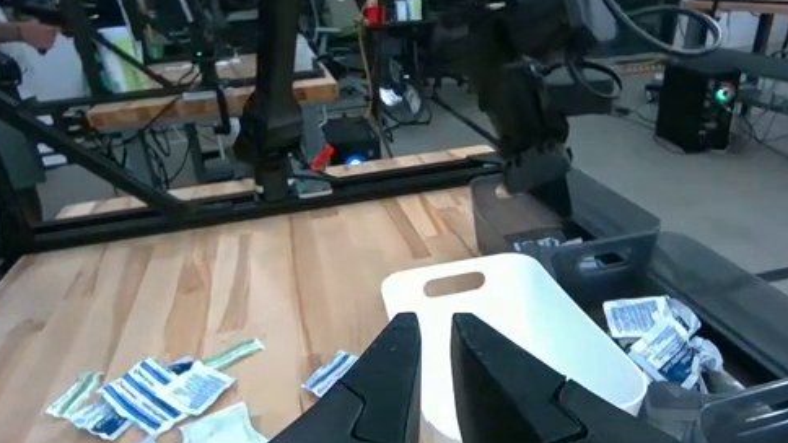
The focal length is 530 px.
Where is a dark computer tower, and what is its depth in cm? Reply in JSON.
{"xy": [700, 88], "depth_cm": 293.1}
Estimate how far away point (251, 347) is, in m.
0.51
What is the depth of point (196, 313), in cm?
57.1
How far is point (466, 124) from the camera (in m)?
3.75
